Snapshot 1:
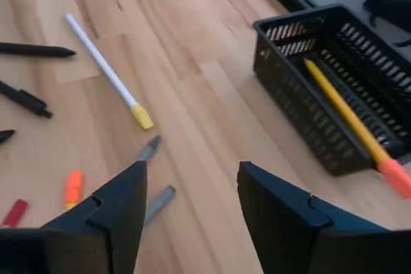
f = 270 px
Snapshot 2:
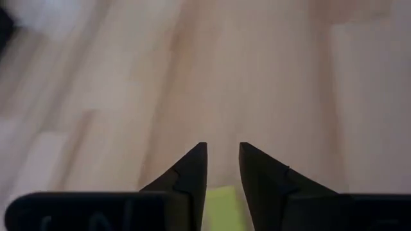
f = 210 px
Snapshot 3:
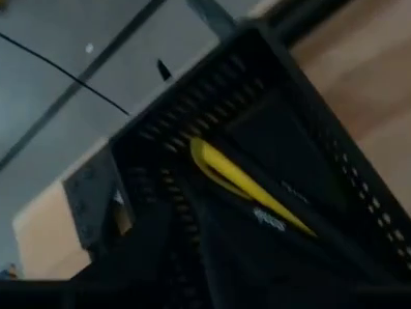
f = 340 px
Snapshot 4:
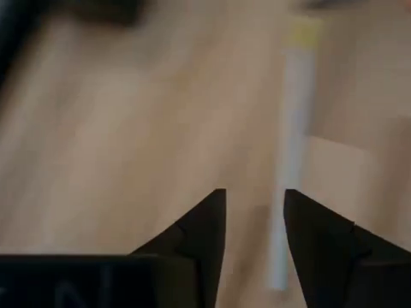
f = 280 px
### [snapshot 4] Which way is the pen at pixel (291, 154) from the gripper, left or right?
right

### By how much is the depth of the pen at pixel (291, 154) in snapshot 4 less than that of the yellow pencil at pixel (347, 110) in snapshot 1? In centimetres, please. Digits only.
4.1

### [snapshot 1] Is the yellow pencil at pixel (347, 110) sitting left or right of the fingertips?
right

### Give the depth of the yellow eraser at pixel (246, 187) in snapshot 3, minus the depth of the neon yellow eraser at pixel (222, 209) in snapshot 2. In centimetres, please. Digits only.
5.0

